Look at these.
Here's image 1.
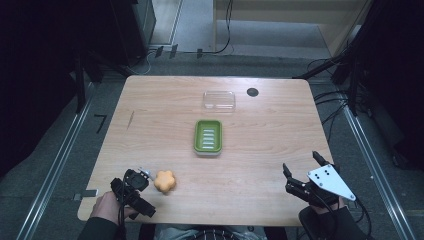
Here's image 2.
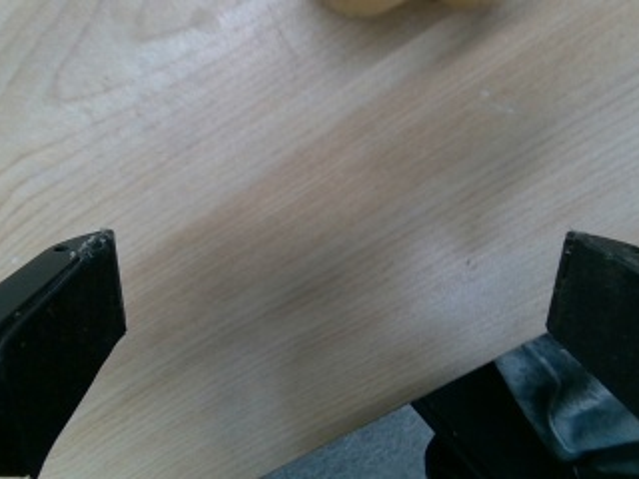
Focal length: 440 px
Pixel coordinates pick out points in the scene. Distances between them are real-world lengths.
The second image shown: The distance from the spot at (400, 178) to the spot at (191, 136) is 5.7 cm.
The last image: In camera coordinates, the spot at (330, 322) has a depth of 12.6 cm.
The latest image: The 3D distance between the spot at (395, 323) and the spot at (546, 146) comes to 6.1 cm.
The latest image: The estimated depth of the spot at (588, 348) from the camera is 8.5 cm.
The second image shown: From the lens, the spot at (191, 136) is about 11.4 cm away.
